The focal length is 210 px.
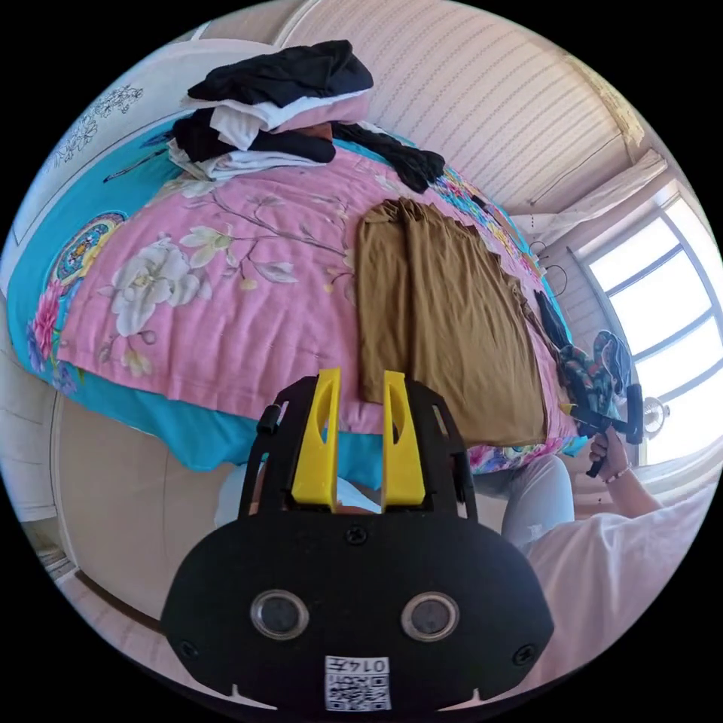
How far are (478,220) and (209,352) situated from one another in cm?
111.8

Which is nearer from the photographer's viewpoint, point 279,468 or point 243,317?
point 279,468

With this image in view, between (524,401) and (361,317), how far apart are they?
0.413 meters

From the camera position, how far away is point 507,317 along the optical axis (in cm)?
47.7

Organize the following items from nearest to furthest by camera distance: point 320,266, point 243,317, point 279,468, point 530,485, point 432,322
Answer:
point 279,468 < point 243,317 < point 320,266 < point 432,322 < point 530,485

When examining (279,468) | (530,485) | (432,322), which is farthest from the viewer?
(530,485)

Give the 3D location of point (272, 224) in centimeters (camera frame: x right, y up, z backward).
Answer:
(-13.4, 20.7, -24.6)

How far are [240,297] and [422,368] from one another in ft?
0.776

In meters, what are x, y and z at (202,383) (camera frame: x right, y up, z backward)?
(-0.163, -0.015, -0.175)

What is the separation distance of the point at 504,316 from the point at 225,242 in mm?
602

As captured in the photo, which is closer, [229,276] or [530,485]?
[229,276]

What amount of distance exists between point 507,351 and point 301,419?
0.496m

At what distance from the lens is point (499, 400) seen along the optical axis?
34.9cm

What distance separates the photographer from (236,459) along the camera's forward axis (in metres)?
0.211

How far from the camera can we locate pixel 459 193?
2.708 ft

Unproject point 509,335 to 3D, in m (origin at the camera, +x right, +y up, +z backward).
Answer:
(0.356, 0.082, -0.448)

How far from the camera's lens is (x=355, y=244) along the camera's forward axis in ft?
0.973

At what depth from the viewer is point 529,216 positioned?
1271 millimetres

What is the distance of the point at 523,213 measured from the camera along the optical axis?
1358mm

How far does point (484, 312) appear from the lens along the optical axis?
0.430m

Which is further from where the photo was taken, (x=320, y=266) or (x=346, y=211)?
(x=346, y=211)

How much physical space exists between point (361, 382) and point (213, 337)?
16.7 cm

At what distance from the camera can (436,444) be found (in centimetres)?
7.7
